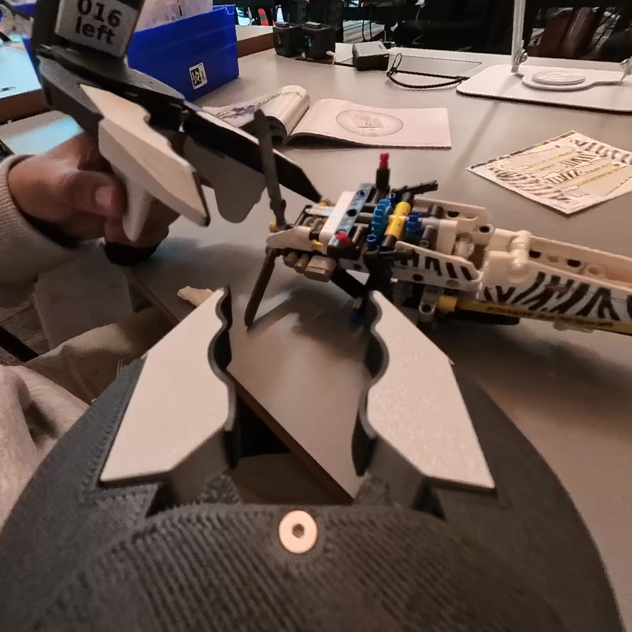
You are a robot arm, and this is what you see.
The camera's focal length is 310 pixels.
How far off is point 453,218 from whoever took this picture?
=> 0.159m
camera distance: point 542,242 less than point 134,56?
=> Yes
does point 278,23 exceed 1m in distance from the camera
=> No
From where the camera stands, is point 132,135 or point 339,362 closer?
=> Point 132,135
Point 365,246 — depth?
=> 0.157m
